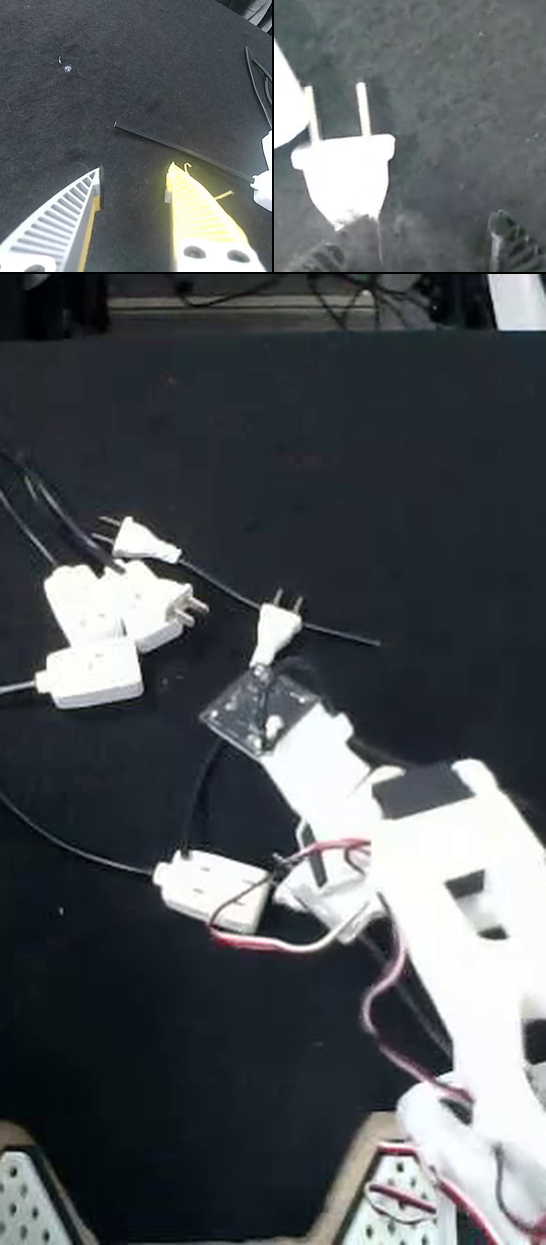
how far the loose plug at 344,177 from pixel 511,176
The distance from the loose plug at 344,177 to pixel 511,176 is 2 inches.

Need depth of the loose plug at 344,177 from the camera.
Relative to the camera, the loose plug at 344,177 sits at a depth of 5 inches.

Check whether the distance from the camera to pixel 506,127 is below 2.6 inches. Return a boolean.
false

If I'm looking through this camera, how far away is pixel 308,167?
Relative to the camera, pixel 308,167 sits at a depth of 5 inches.

